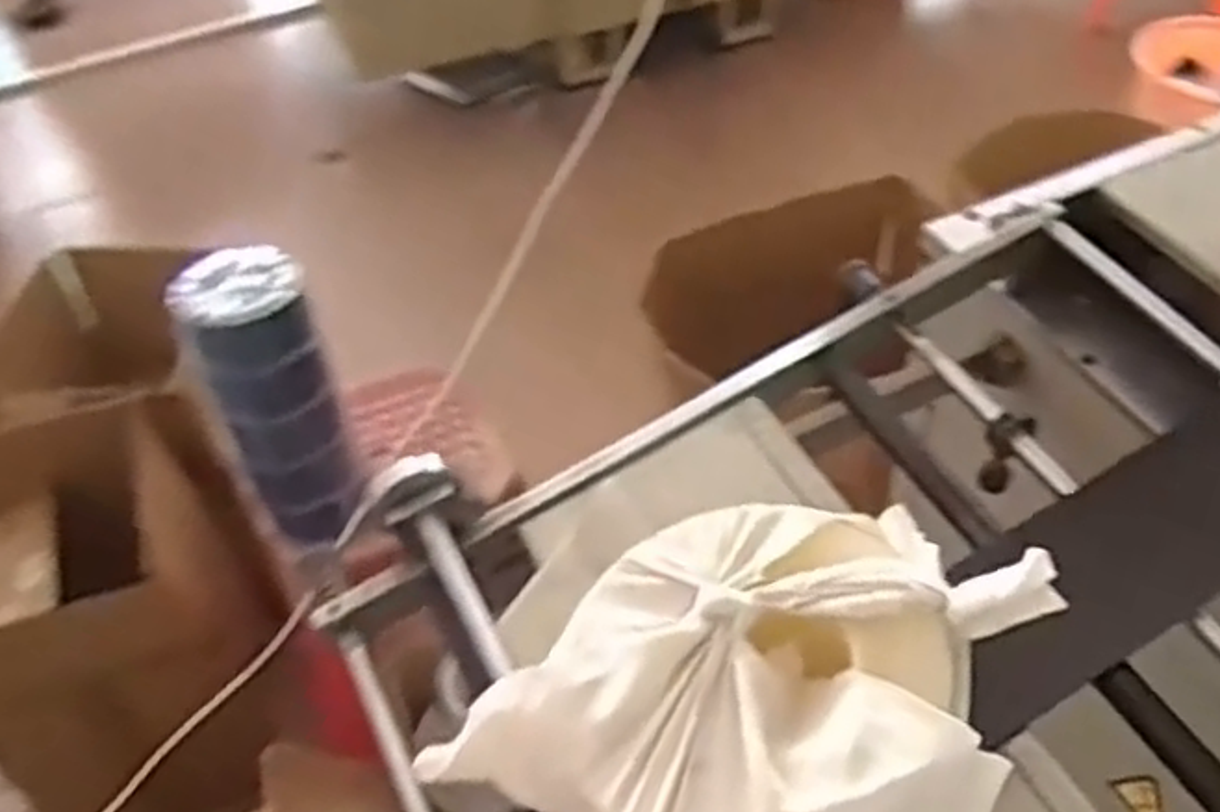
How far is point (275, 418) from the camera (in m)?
1.110
